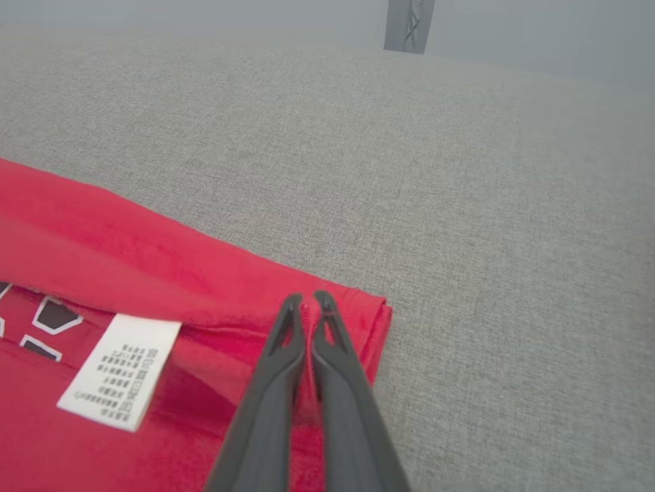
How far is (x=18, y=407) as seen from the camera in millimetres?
127

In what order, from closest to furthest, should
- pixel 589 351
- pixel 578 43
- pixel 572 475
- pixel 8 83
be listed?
pixel 572 475, pixel 589 351, pixel 8 83, pixel 578 43

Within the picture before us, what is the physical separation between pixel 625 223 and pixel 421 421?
0.162m

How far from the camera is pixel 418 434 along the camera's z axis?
0.416 ft

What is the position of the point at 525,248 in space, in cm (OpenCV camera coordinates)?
(10.0, 0.2, 17.8)

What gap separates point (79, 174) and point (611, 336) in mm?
305

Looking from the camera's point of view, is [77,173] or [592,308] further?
[77,173]

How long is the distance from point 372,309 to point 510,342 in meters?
0.065

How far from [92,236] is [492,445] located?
0.206 metres

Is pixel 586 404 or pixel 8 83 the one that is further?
pixel 8 83

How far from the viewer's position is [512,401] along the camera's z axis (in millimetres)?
134

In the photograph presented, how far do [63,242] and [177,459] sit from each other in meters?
0.124

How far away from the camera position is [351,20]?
59.5cm

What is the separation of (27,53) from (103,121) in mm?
232

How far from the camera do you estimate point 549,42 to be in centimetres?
53.4

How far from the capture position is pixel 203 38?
0.362 meters

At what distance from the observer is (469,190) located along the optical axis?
0.203 meters

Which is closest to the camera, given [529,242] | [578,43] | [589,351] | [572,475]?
[572,475]

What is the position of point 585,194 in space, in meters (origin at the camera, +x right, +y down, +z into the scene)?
(0.149, -0.030, 0.206)

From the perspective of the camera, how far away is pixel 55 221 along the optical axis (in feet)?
0.567

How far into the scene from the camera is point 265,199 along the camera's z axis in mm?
195

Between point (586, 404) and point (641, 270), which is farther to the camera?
point (641, 270)

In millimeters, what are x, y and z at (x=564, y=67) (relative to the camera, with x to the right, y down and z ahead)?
(361, -272, 548)
